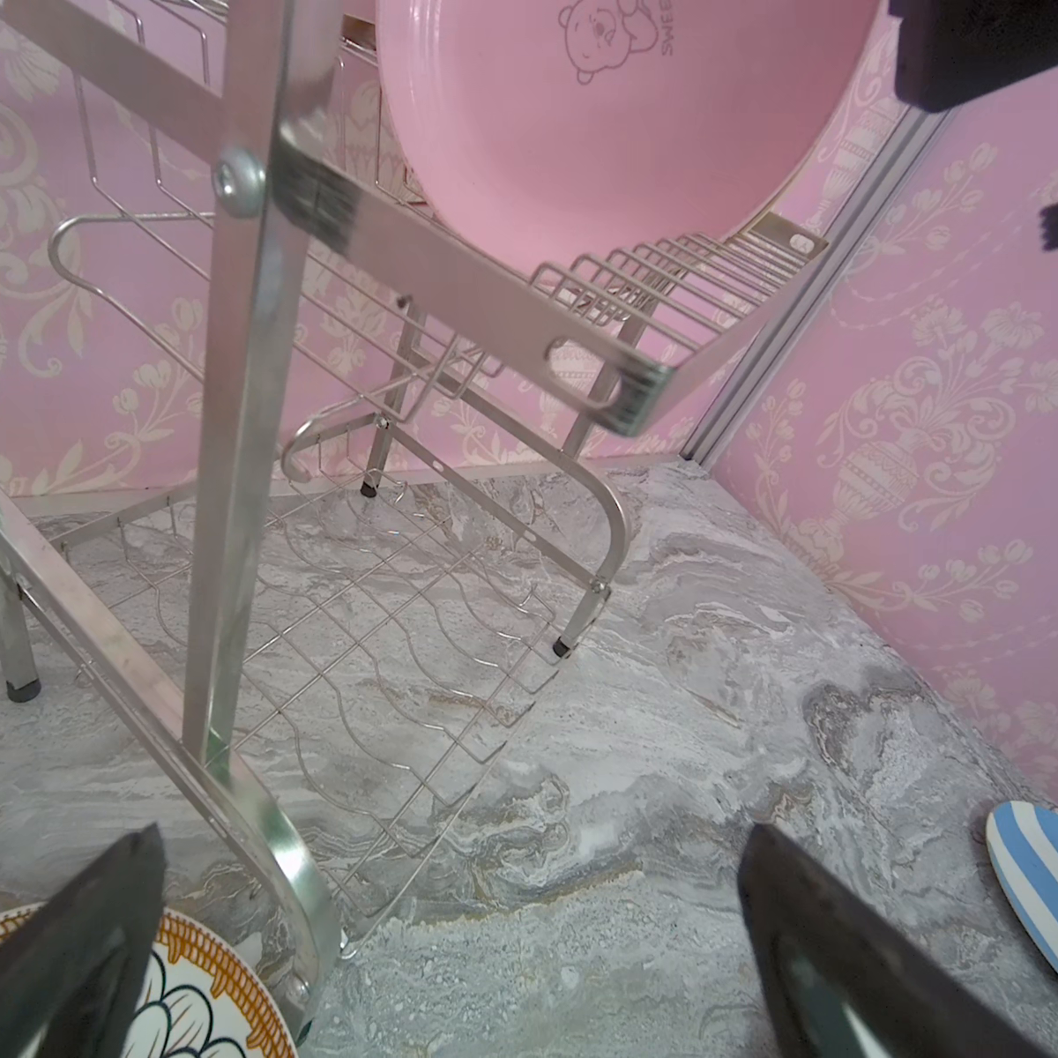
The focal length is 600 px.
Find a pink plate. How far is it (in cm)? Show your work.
Pixel: (595, 126)
Endpoints: (398, 135), (817, 135)
Size in pixels = 817 - 398 = 419 px
Real size ≈ 18.0 cm
Distance from the camera = focal length * real size / size in pixels = 600 * 18.0 / 419 = 25.8 cm
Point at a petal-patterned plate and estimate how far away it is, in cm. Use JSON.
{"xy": [207, 1011], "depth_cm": 26.0}
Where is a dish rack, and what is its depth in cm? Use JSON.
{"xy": [366, 619], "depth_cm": 46.7}
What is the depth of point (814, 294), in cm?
76.0
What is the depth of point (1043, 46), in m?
0.140
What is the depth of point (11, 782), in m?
0.313
